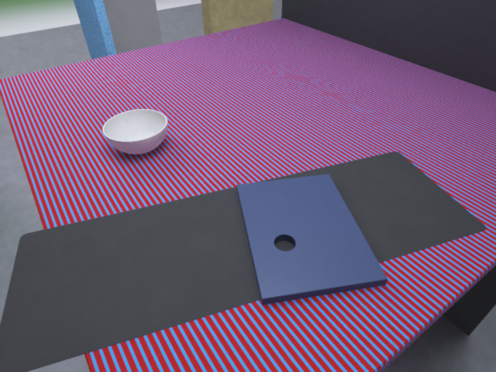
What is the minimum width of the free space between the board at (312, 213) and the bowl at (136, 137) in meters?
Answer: 0.177 metres
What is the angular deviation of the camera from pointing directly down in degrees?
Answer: 49 deg
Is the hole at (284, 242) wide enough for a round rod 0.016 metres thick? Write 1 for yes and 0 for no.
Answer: 1
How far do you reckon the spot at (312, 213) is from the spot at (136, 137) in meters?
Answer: 0.381 metres
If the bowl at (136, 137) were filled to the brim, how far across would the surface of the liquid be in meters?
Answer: 0.112 metres
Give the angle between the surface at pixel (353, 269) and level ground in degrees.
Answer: 0 deg
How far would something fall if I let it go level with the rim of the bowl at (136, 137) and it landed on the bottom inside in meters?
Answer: 0.039 metres
